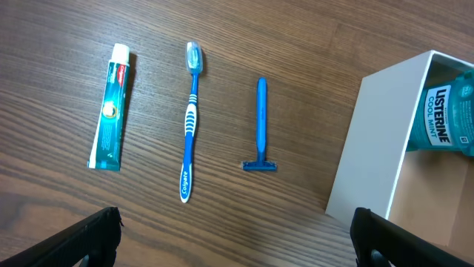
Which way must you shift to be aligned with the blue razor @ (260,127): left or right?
right

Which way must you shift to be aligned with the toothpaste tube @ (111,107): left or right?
left

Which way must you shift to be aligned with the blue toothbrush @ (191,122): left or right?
left

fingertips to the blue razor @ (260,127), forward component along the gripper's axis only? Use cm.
19.4 cm

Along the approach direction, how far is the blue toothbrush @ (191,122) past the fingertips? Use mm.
189 mm

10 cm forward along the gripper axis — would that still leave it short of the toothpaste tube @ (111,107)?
yep

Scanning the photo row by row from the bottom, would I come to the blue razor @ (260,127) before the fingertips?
nope

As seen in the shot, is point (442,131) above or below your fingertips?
above

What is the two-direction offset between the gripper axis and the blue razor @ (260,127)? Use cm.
right 2.8 cm / down 4.8 cm

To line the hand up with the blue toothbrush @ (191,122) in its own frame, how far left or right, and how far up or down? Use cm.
left 5.3 cm / down 3.9 cm

